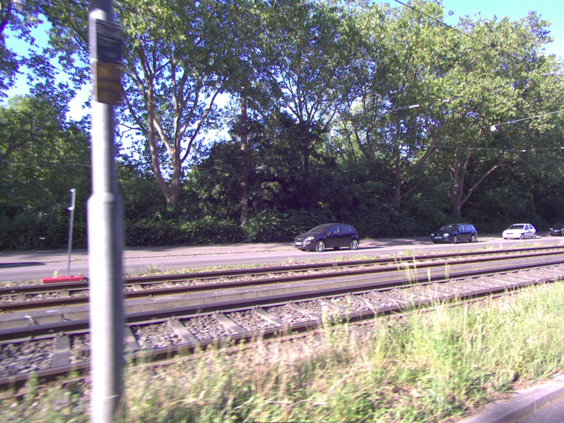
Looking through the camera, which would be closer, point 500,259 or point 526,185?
point 500,259

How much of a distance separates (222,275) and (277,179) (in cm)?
1751

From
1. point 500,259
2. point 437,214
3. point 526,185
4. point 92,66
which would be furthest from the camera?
point 526,185

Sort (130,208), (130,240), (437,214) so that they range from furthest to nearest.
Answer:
(437,214), (130,208), (130,240)

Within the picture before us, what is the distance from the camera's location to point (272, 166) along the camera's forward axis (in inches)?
863

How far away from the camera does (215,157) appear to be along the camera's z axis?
22145 millimetres

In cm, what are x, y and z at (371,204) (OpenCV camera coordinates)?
(768, -54, 2999)

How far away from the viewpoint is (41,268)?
10882mm

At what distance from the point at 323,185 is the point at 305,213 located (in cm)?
230

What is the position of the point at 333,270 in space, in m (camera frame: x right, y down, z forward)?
(1.28, 1.40, 8.56)

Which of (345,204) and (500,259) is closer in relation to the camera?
(500,259)

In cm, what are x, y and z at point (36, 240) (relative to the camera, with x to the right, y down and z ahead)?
(-1186, 133, 1661)

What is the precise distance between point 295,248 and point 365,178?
13.8m

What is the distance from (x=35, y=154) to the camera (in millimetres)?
25746

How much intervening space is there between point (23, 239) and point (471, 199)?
1694 inches

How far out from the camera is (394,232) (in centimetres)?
3113

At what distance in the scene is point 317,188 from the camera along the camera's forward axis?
25199 mm

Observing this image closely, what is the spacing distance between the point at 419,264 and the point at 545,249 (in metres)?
8.31

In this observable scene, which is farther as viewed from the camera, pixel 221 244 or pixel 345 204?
pixel 345 204

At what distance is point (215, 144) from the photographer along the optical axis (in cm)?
2270

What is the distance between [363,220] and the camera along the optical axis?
94.2ft

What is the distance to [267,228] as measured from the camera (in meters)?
23.5

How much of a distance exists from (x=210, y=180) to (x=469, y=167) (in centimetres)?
4255
